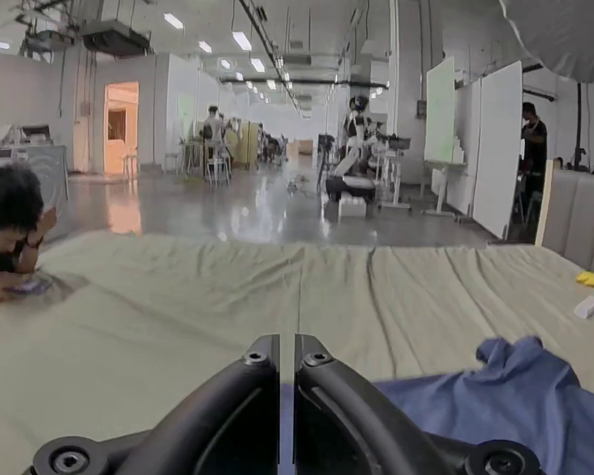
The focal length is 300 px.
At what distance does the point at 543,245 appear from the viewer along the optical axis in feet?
3.522

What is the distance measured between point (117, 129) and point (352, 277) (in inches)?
304.03

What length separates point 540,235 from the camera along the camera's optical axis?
1098 millimetres

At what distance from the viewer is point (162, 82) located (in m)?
5.954

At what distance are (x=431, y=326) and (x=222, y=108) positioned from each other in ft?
24.389

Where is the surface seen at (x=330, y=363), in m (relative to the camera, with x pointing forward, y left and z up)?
(0.087, -0.010, -0.038)

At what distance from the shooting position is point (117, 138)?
6.426 meters

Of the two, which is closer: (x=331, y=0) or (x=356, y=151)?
(x=356, y=151)

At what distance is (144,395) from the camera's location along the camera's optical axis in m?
0.385

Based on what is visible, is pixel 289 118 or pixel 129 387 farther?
pixel 289 118

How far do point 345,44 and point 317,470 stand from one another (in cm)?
833.8

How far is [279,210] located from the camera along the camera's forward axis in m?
3.865

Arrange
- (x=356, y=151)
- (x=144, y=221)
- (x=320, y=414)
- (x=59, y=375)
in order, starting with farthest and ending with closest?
(x=356, y=151), (x=144, y=221), (x=59, y=375), (x=320, y=414)

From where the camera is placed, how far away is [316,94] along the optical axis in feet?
21.766

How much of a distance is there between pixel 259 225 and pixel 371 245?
46.80 inches

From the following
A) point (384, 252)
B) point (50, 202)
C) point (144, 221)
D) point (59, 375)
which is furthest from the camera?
point (144, 221)

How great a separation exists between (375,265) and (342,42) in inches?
302.71

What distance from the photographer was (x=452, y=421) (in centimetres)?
36.3

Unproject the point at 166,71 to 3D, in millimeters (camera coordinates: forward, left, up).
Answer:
(5883, 3022, 3780)

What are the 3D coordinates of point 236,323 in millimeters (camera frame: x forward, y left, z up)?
(604, 123, -178)

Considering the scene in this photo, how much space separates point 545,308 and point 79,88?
8.325m

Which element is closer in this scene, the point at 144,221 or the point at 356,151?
the point at 144,221

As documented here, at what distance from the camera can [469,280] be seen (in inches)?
32.53
